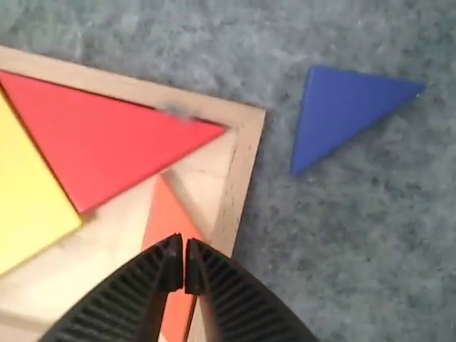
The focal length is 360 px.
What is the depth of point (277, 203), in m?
0.158
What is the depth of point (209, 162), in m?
0.154
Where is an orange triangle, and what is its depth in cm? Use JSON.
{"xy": [162, 217], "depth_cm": 15.6}
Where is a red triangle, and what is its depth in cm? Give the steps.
Pixel: (106, 138)
Opposite edges: (82, 212), (110, 98)
Size in pixels = √((110 - 82)² + (212 - 98)²) = 117 px
True size ≈ 5.0 cm
Depth = focal length × true size / size in pixels = 360 × 5.0 / 117 = 15.4 cm
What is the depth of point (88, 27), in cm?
15.9
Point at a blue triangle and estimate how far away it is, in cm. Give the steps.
Pixel: (337, 114)
Opposite edges: (316, 65), (359, 130)
Size in pixels = √((359 - 316)² + (130 - 65)²) = 78 px
True size ≈ 3.3 cm
Depth = focal length × true size / size in pixels = 360 × 3.3 / 78 = 15.2 cm
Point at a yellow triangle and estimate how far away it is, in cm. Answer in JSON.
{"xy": [7, 205], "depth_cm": 15.3}
